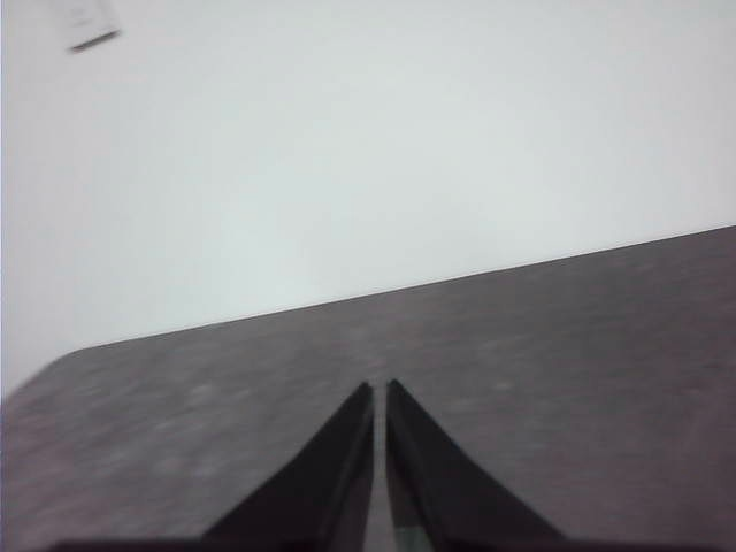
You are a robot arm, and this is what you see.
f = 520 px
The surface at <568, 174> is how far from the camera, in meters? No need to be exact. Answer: 0.68 meters.
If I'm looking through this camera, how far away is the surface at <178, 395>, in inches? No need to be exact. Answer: 28 inches.
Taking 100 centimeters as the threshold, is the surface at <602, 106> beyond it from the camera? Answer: No.
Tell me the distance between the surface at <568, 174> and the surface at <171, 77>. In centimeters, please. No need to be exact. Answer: 56 centimeters.
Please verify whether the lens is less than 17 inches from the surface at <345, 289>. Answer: No.
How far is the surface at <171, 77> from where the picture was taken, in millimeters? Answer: 729 millimeters.
